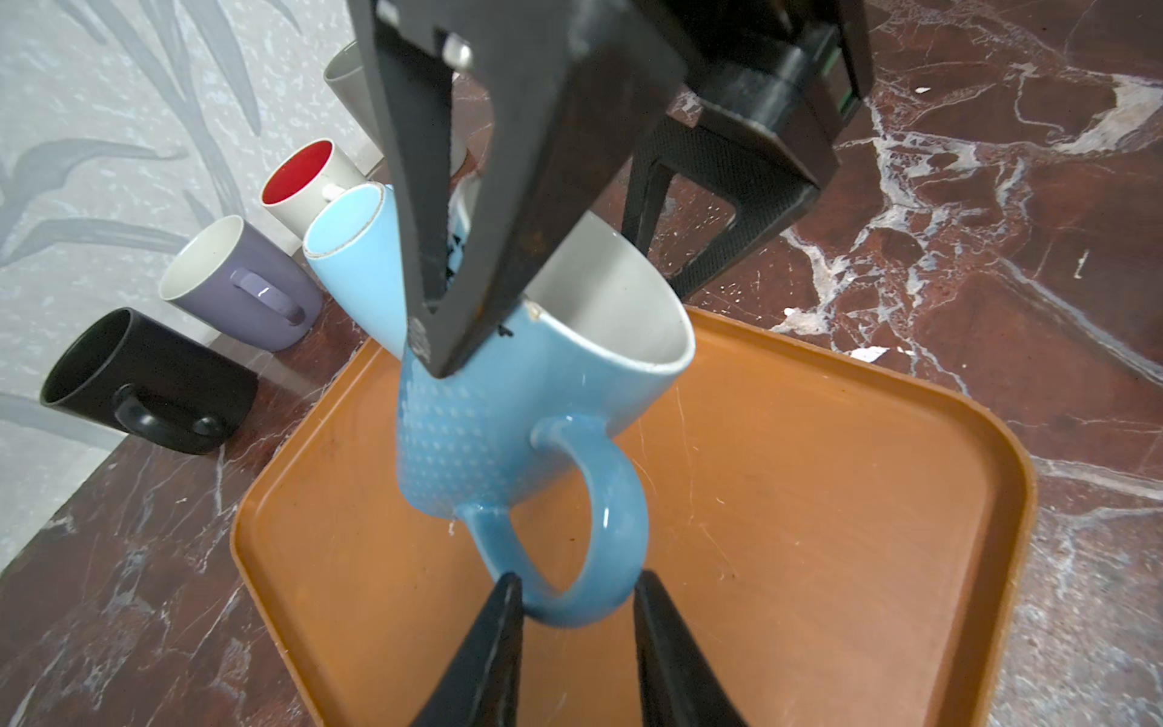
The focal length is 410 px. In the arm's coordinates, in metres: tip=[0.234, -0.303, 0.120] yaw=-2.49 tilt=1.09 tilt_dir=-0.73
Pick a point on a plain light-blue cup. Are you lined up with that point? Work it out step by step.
Plain light-blue cup: at (591, 346)
Spot straight below the gripper: (576, 598)
Error right in the picture ≈ 0.015 m
Error up in the picture ≈ 0.044 m
Picture right, in the arm's axes = (cos(yaw), sin(yaw)) = (cos(-2.49), sin(-2.49)) = (-0.795, -0.606)
Picture up, in the arm's axes = (-sin(yaw), cos(yaw)) = (0.606, -0.795)
Move = error right × picture right + error up × picture up = 0.015 × (-0.795, -0.606) + 0.044 × (0.606, -0.795) = (0.015, -0.044) m
New position = tip + move = (0.234, -0.303) + (0.015, -0.044) = (0.249, -0.347) m
Distance to move = √(0.015² + (-0.044)²) = 0.046 m
Lined up (within 0.02 m)? 0.046 ≥ 0.02, so no
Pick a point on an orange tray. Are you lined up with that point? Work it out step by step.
Orange tray: at (838, 486)
Spot straight below the gripper: (576, 598)
Error right in the picture ≈ 0.084 m
Error up in the picture ≈ 0.047 m
Picture right, in the arm's axes = (cos(yaw), sin(yaw)) = (cos(-2.49), sin(-2.49)) = (-0.795, -0.606)
Picture up, in the arm's axes = (-sin(yaw), cos(yaw)) = (0.606, -0.795)
Move = error right × picture right + error up × picture up = 0.084 × (-0.795, -0.606) + 0.047 × (0.606, -0.795) = (-0.038, -0.088) m
New position = tip + move = (0.234, -0.303) + (-0.038, -0.088) = (0.196, -0.391) m
Distance to move = √((-0.038)² + (-0.088)²) = 0.096 m
Lined up (within 0.02 m)? 0.096 ≥ 0.02, so no
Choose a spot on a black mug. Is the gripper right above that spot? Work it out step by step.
Black mug: at (135, 377)
Spot straight below the gripper: (576, 598)
Error right in the picture ≈ -0.348 m
Error up in the picture ≈ 0.149 m
Picture right, in the arm's axes = (cos(yaw), sin(yaw)) = (cos(-2.49), sin(-2.49)) = (-0.795, -0.606)
Picture up, in the arm's axes = (-sin(yaw), cos(yaw)) = (0.606, -0.795)
Move = error right × picture right + error up × picture up = -0.348 × (-0.795, -0.606) + 0.149 × (0.606, -0.795) = (0.367, 0.092) m
New position = tip + move = (0.234, -0.303) + (0.367, 0.092) = (0.601, -0.211) m
Distance to move = √(0.367² + 0.092²) = 0.378 m
Lined up (within 0.02 m)? 0.378 ≥ 0.02, so no
